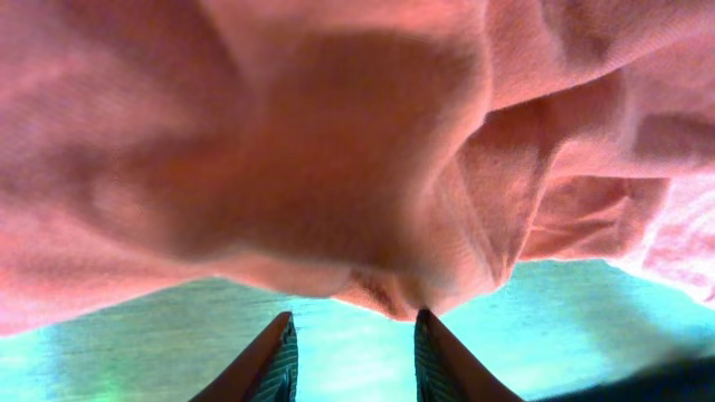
Pointing the fingers straight at the fabric at pixel (x=353, y=151) calls for a shift of 0 mm to the left and 45 mm up.
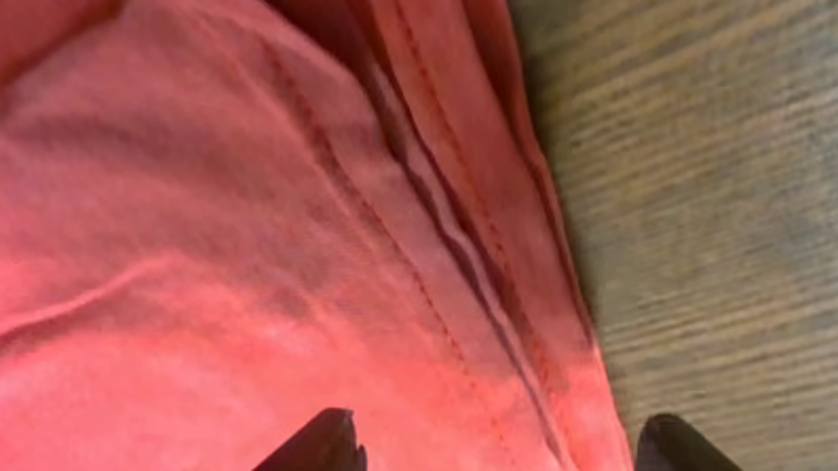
Pointing the fingers straight at the fabric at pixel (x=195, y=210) calls for a shift of 55 mm to the left and 17 mm up.
